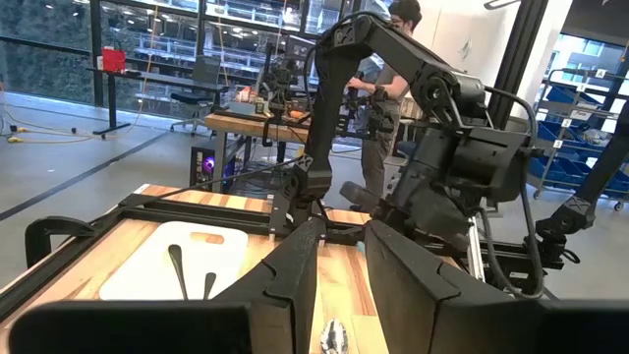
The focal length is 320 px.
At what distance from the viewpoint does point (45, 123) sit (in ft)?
12.70

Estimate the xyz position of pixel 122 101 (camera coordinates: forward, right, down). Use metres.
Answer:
(4.272, -2.627, -1.061)

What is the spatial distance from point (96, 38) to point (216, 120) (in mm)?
3440

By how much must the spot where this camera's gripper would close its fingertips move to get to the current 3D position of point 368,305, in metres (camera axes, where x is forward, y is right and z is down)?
(0.419, 0.076, 0.189)

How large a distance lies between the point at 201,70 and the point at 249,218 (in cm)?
369.6

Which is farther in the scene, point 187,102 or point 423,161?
point 187,102

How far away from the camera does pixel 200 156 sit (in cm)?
250.4

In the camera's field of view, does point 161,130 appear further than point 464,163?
Yes

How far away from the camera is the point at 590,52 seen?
4020 mm

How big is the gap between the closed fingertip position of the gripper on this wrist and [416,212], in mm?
299

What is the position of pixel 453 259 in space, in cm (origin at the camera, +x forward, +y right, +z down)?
(72.0, 31.1, 17.9)

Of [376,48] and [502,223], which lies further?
[502,223]

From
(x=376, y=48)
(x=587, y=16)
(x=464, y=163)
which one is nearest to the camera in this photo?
(x=464, y=163)

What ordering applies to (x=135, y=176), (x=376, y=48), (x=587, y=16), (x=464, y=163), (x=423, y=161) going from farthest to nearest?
1. (x=587, y=16)
2. (x=135, y=176)
3. (x=376, y=48)
4. (x=423, y=161)
5. (x=464, y=163)

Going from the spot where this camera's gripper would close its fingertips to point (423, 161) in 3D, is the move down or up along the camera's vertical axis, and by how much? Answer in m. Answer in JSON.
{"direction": "up", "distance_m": 0.042}

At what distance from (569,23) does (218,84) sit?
4.52 meters

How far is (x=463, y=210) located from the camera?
1.221 ft

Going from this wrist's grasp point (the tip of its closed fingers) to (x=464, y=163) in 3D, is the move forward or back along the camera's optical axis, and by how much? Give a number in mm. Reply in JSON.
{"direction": "forward", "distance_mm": 255}

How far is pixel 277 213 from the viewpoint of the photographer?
710mm

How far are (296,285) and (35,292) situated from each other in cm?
54.8

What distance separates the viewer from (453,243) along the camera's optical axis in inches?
16.53

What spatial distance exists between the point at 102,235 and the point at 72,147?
3576 mm

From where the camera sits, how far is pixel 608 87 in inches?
155.27

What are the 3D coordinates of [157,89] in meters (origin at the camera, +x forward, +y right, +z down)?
(4.238, -2.127, -1.208)

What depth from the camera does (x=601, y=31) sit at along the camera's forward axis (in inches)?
158.41

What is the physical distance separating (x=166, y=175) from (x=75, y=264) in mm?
2775

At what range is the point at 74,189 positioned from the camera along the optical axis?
251.3 cm
